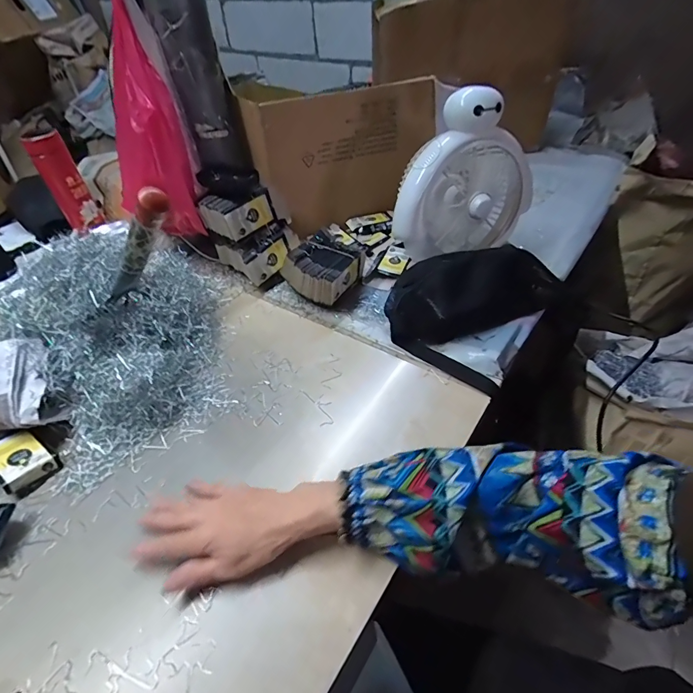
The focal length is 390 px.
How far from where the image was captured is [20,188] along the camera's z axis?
2.760ft

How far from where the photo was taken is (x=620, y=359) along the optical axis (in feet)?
2.675

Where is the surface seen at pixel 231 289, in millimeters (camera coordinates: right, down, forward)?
(-208, -103, 715)

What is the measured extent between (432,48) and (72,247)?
3.575 feet

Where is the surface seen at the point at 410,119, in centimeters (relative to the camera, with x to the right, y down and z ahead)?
(12.9, -45.5, 78.8)

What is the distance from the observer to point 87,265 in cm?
53.2

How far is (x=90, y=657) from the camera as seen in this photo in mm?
334

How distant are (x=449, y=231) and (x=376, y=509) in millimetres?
556

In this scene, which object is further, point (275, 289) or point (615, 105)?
point (615, 105)

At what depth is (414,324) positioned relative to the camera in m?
0.587

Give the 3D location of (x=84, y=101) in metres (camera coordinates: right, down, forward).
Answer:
(-1.389, -1.300, 2.086)

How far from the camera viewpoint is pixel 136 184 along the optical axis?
687mm

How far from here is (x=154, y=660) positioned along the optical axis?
0.331m

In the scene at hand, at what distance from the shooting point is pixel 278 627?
342 mm

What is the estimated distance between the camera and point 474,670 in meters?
0.457

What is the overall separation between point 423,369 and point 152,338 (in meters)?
0.384

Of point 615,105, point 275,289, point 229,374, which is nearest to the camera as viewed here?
point 229,374

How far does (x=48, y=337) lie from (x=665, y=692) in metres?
0.810

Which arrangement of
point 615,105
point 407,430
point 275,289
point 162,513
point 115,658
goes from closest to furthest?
point 115,658 < point 162,513 < point 407,430 < point 275,289 < point 615,105

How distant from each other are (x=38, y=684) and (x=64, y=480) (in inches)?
7.59

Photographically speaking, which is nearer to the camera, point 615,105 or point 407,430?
point 407,430

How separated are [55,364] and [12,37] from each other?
8.090ft

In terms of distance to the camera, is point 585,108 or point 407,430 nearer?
point 407,430
